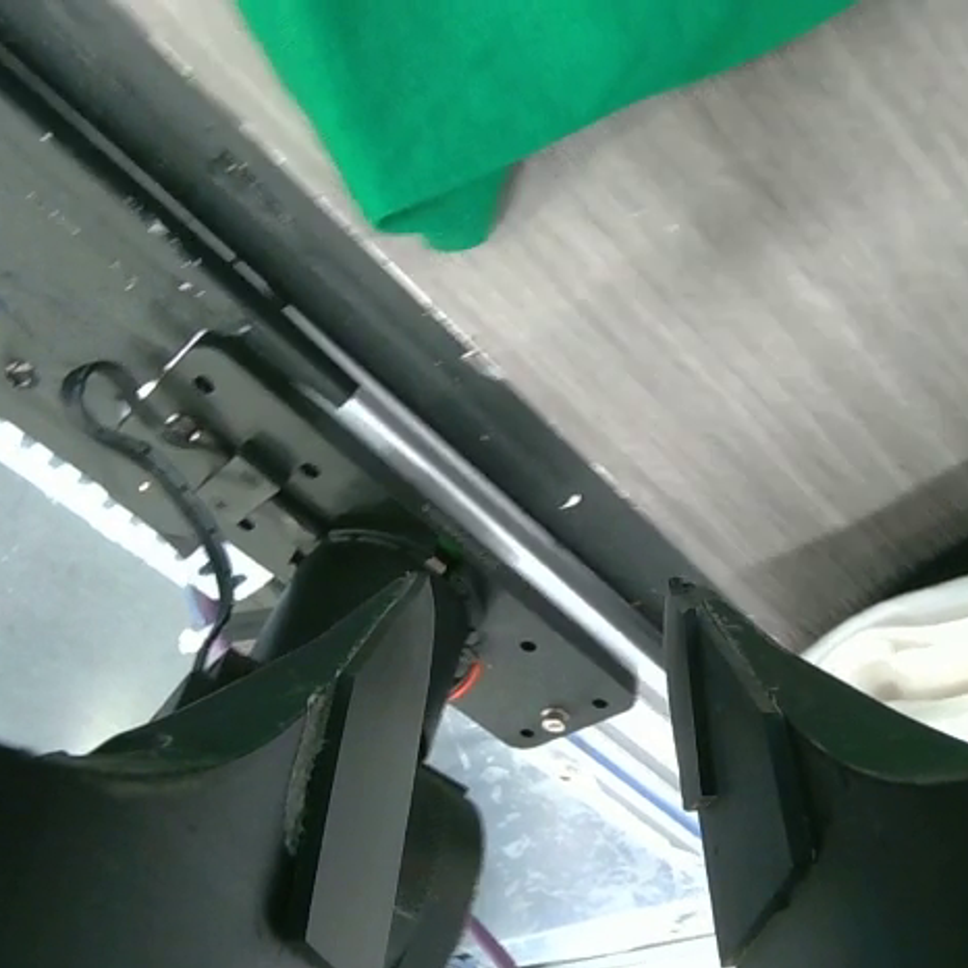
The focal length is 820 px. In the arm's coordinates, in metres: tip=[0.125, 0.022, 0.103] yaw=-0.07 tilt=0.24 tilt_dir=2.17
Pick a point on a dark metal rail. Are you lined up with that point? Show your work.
Dark metal rail: pixel (150, 229)
Where the gripper would land: (609, 342)
Error right in the image ~ -0.129 m
Error up in the image ~ 0.023 m
Image right, in the arm's axes = (cos(yaw), sin(yaw)) = (cos(-0.07), sin(-0.07)) = (0.998, -0.070)
Image up, in the arm's axes = (-sin(yaw), cos(yaw)) = (0.070, 0.998)
Move = error right * image right + error up * image up = -0.129 * (0.998, -0.070) + 0.023 * (0.070, 0.998) = (-0.127, 0.032) m
New position = tip + move = (0.125, 0.022) + (-0.127, 0.032) = (-0.002, 0.054) m
Length of the move = sqrt((-0.127)**2 + 0.032**2) = 0.131 m
Lined up (within 0.02 m)? 0.131 >= 0.02, so no
